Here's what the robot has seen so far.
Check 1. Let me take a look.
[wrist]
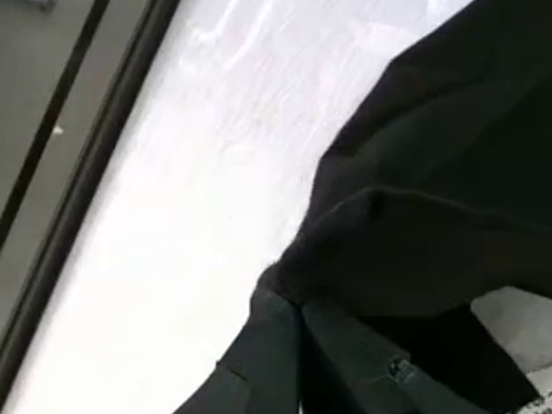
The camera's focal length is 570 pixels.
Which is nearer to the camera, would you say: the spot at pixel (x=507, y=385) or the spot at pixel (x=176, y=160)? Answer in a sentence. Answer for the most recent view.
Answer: The spot at pixel (x=507, y=385) is nearer the lens.
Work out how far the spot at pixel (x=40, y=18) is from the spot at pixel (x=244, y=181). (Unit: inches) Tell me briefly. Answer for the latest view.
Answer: ~71.9 inches
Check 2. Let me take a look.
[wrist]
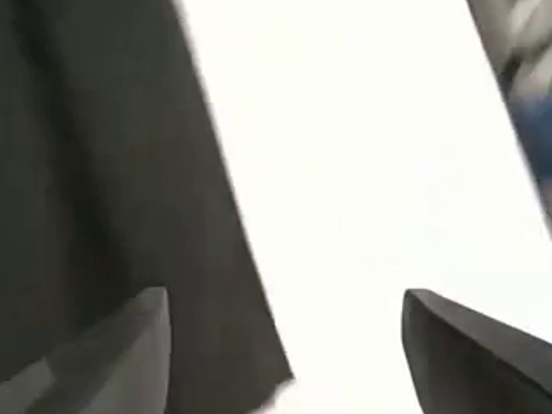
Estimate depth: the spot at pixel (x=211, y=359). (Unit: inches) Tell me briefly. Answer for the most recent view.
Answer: Depth: 7.4 inches.
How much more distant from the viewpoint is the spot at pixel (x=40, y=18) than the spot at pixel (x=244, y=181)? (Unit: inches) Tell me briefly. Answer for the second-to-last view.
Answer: 59.3 inches, approximately.
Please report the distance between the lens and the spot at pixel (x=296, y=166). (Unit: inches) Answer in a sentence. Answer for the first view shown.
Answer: The camera is 17.1 inches from the spot at pixel (x=296, y=166).
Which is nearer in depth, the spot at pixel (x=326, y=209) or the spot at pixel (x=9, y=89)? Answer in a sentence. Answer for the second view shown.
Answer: The spot at pixel (x=9, y=89) is nearer.
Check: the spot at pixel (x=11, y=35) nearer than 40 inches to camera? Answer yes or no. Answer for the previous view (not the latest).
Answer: No
